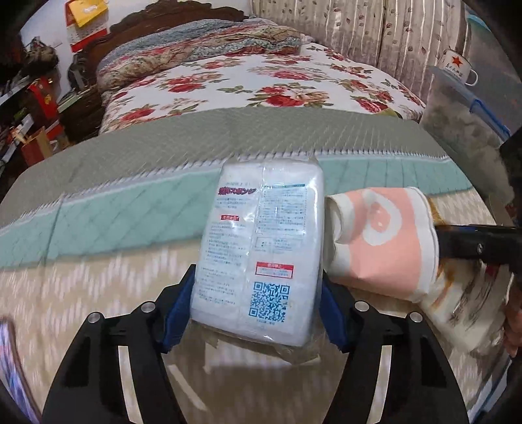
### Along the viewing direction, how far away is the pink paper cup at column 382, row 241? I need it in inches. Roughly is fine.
4 inches

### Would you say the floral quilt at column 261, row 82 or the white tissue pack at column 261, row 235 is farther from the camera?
The floral quilt

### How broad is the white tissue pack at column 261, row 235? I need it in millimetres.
60 millimetres

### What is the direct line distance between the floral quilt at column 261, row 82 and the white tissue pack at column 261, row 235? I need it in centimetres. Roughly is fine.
67 centimetres

